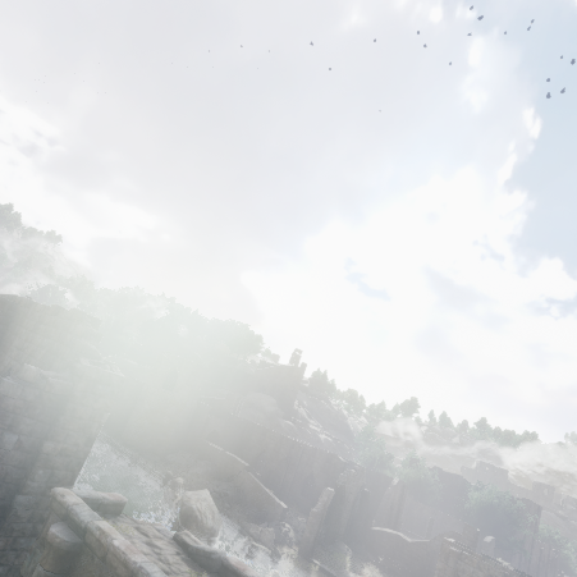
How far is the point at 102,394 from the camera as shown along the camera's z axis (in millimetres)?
11499

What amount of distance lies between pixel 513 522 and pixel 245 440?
41572 millimetres

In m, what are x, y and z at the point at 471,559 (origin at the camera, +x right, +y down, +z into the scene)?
(12.61, 19.05, 28.88)

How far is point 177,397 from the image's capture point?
47.5m

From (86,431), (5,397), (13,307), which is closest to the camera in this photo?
(5,397)

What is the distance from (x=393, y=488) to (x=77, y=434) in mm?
46474

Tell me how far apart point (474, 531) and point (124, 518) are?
4033cm

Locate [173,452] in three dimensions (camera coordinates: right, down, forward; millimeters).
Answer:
(-13764, 19599, 46801)

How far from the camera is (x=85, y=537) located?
21.5 feet

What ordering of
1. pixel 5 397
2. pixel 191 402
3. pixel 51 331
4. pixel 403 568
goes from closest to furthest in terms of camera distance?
1. pixel 5 397
2. pixel 51 331
3. pixel 403 568
4. pixel 191 402

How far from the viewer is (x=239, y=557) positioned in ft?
105

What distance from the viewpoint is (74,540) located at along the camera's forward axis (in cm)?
652

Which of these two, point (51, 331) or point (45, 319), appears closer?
point (51, 331)

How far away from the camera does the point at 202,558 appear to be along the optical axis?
7.55 meters

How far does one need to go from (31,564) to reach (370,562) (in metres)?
39.5

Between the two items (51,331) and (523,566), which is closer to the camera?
(51,331)

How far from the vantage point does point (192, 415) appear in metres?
50.0

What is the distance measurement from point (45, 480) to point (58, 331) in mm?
5292

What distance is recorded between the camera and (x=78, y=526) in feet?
22.2

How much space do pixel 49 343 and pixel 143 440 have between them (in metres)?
36.7

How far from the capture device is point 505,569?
90.8 feet

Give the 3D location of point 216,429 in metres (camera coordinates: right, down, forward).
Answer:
(-9.69, 18.94, 53.07)

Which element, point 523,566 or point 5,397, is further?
point 523,566
